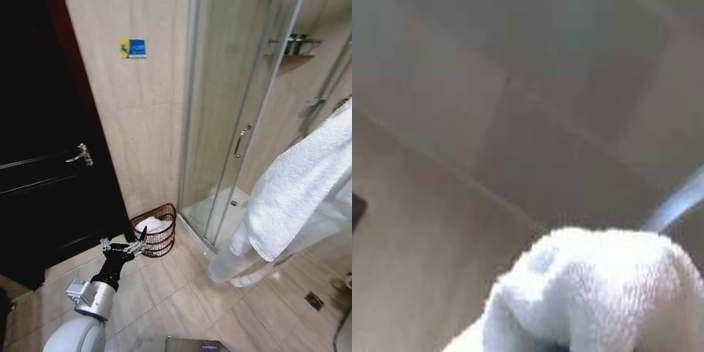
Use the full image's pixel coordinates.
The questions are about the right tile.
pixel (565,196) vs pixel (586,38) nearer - Pixel (586,38)
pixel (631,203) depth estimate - 1288 mm
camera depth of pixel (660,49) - 1089 mm
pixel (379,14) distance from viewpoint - 1223 mm
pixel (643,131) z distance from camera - 1188 mm
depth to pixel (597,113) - 1198 mm
